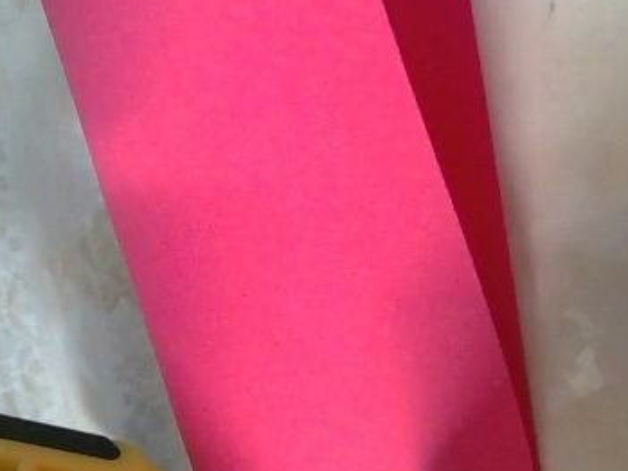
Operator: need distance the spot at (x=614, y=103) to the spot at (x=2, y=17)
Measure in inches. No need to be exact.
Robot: Looks like 8 inches.
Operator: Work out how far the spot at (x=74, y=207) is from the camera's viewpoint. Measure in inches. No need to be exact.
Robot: Roughly 8 inches.
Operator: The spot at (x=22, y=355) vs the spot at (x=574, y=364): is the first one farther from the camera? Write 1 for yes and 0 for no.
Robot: 1
